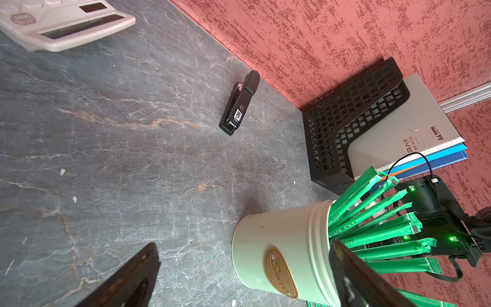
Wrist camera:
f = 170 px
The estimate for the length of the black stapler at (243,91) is 14.4 centimetres.
